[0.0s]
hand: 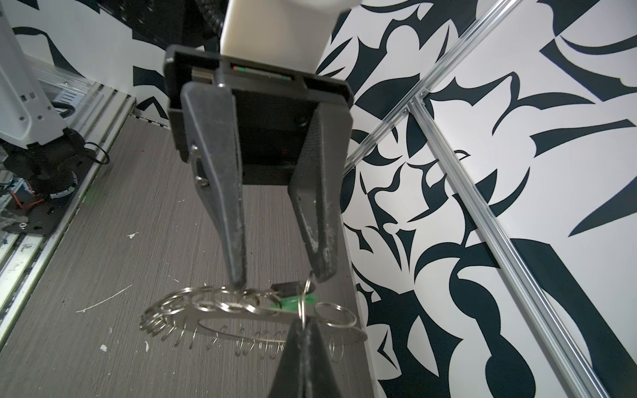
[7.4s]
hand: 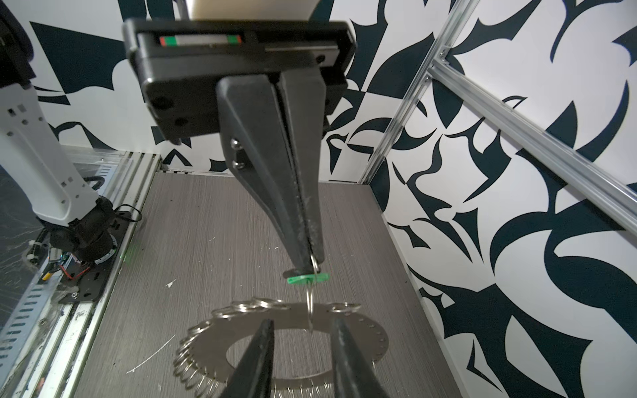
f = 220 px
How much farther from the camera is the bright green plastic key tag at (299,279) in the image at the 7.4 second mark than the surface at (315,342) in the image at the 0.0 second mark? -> 31mm
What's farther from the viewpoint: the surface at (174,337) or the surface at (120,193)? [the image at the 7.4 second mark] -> the surface at (120,193)
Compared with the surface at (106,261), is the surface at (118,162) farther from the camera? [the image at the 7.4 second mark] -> yes
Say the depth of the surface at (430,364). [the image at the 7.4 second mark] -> 497mm
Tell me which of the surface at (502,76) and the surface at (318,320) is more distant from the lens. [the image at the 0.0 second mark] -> the surface at (502,76)
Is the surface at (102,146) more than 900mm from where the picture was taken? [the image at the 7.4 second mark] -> no
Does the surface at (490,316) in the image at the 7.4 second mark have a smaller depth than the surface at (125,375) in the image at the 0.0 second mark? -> no
